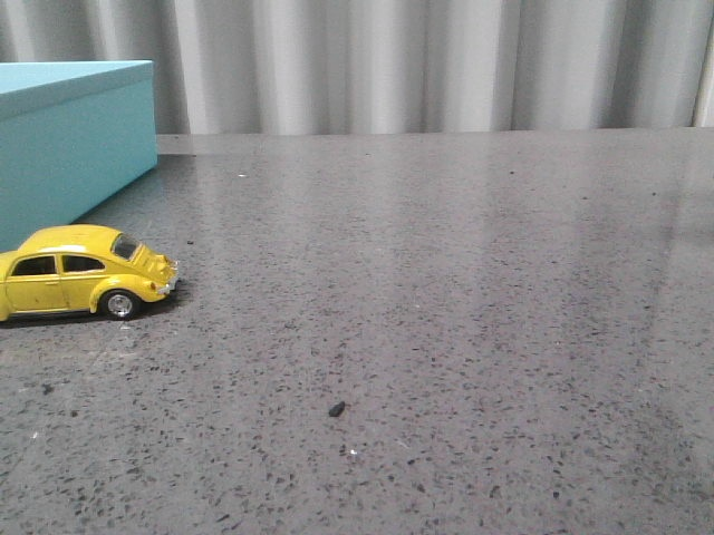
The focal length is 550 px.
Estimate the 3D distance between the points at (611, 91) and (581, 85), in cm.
12.0
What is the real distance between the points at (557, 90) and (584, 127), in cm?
6.4
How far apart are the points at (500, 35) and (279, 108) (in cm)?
29.4
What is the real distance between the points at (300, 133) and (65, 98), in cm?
36.4
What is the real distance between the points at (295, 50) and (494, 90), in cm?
25.8
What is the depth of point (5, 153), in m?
0.324
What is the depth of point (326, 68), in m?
0.739
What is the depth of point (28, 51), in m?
0.693
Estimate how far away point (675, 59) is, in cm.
68.5
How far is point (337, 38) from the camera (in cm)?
74.2
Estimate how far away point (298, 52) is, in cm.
68.5
